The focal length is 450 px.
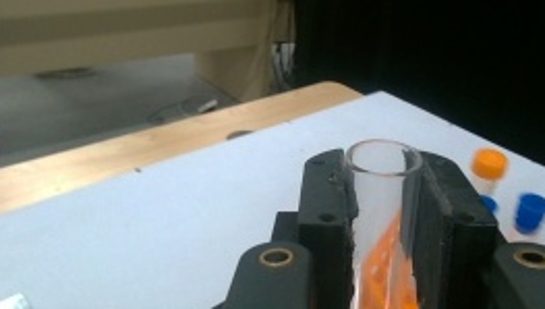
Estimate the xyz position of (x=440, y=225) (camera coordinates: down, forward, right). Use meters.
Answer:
(0.013, 0.078, 0.031)

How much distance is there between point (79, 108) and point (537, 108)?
1740 millimetres

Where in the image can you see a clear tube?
(374,274)

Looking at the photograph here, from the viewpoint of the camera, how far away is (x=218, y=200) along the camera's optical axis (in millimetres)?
423

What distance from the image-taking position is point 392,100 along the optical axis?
0.66 metres

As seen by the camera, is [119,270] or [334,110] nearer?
[119,270]

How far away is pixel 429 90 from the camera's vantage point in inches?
52.93

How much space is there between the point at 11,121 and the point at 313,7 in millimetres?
1257

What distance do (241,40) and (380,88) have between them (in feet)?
2.21

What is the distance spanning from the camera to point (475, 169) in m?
0.27

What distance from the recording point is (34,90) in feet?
6.97

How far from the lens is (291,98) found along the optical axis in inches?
26.92

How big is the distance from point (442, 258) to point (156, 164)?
0.41m

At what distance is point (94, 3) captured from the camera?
1.51 metres

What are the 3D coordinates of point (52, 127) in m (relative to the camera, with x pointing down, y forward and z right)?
(-0.100, 1.858, -0.838)

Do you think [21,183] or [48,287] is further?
[21,183]

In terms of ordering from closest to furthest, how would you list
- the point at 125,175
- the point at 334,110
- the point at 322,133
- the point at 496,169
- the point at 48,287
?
the point at 496,169, the point at 48,287, the point at 125,175, the point at 322,133, the point at 334,110

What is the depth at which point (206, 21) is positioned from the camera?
1773mm
